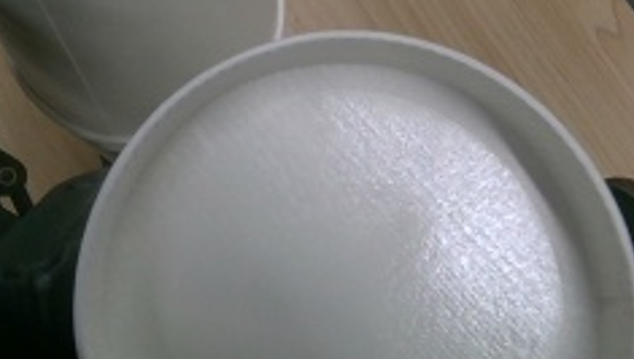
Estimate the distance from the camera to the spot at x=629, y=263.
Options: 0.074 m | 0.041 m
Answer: 0.074 m
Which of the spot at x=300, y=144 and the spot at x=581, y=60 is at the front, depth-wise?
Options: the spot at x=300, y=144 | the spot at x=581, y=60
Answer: the spot at x=300, y=144
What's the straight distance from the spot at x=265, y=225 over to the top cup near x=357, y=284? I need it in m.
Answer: 0.014 m
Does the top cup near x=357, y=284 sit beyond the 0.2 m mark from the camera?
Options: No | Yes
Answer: No
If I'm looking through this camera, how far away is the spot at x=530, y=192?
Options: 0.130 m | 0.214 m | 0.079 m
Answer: 0.079 m
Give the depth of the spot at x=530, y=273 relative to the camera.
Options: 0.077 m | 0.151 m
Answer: 0.077 m
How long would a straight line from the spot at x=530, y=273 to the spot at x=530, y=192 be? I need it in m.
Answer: 0.011 m
